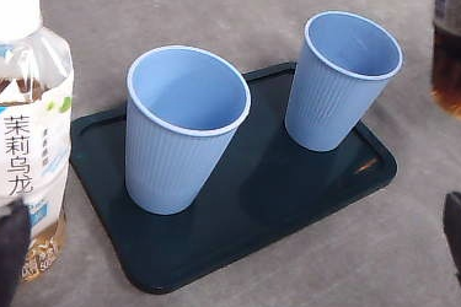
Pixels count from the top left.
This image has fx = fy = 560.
Query: Would the white cap at column 1, row 12 have a smaller row number than the bottle at column 4, row 74 in an image array where row 0 is the top?
Result: yes
Query: Which half of the photo should I crop off to keep the white cap at column 1, row 12, left or right?
Result: right
